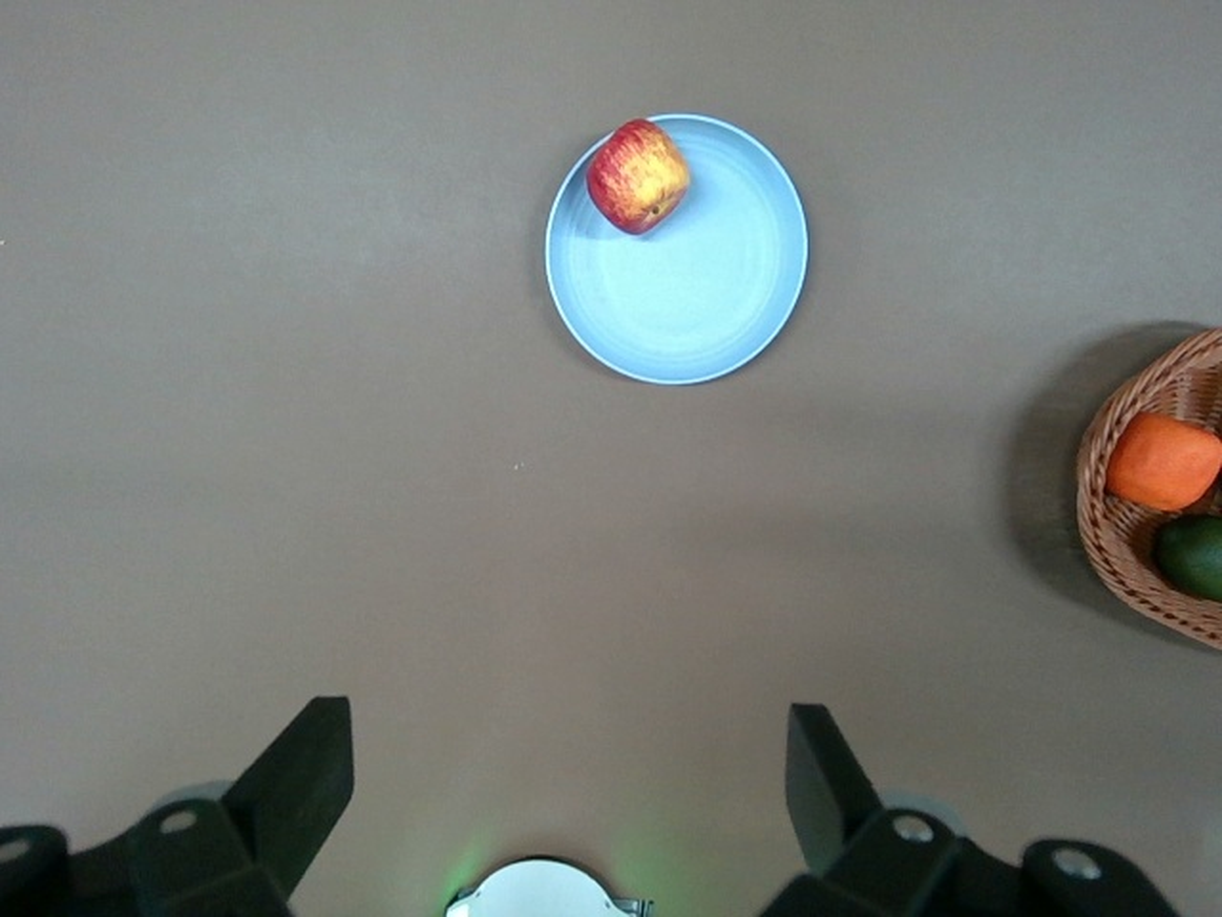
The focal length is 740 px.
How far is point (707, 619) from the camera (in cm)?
65.6
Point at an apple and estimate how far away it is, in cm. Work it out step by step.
Location: (638, 176)
Opposite edges: (601, 212), (673, 140)
Apparent size = sqrt((673 - 601)^2 + (212 - 140)^2) = 102 px
Real size ≈ 6.9 cm
Depth = focal length * real size / apparent size = 740 * 6.9 / 102 = 50.1 cm
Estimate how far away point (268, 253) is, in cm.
59.6
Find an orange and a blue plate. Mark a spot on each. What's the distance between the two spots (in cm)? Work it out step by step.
Orange: at (1165, 467), depth ≈ 53.6 cm
Blue plate: at (676, 304), depth ≈ 59.0 cm
Difference in the image plane ≈ 37.6 cm
Depth difference = 59.0 - 53.6 = 5.4 cm
Distance = sqrt(difference in the image plane^2 + depth difference^2) = sqrt(37.6^2 + 5.4^2) = 38.0 cm
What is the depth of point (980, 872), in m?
0.103
